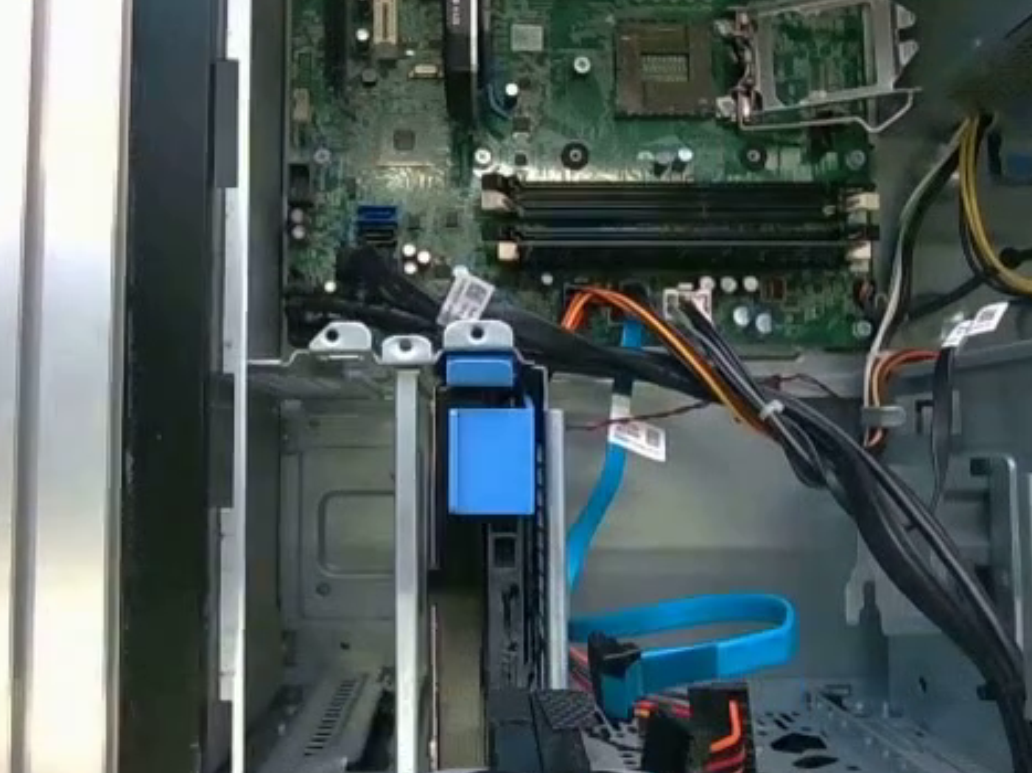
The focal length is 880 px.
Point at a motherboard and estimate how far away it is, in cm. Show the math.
Position in the image: (542, 40)
Edge pixels: (290, 102), (818, 102)
Size in pixels = 818 - 290 = 528 px
True size ≈ 21.6 cm
Depth = focal length × true size / size in pixels = 880 × 21.6 / 528 = 36.0 cm
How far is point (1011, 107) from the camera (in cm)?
34.8
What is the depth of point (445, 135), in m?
0.37
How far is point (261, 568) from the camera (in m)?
0.33
